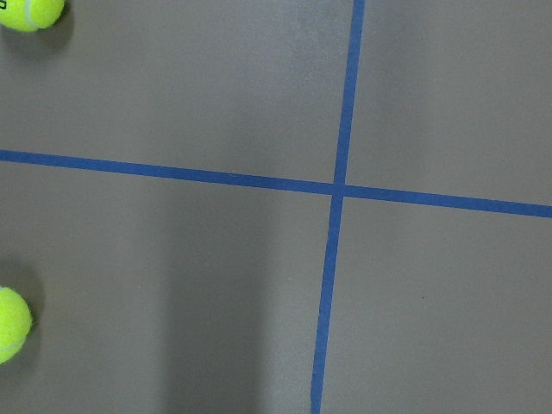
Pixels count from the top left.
3D dist the surface at (133, 47) to the surface at (163, 286):
219 millimetres
depth reading for the surface at (133, 47):
362 millimetres
the surface at (385, 166) z-depth:
349 millimetres
